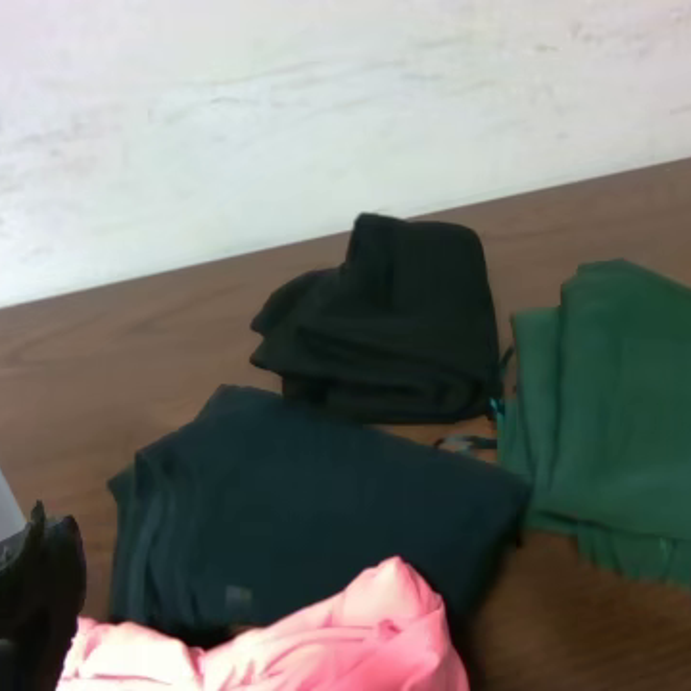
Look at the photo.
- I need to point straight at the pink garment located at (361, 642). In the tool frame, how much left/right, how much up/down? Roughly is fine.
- Left: 9 millimeters; down: 105 millimeters.
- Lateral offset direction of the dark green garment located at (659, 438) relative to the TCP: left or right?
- Right.
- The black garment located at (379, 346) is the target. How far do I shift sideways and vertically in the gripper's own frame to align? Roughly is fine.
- Left: 6 millimeters; down: 73 millimeters.
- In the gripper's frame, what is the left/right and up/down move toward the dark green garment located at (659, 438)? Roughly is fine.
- Right: 114 millimeters; down: 74 millimeters.
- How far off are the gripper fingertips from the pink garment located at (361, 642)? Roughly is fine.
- 129 millimeters.
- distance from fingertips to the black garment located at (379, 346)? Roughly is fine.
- 250 millimeters.
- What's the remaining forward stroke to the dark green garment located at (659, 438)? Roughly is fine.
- 151 millimeters.
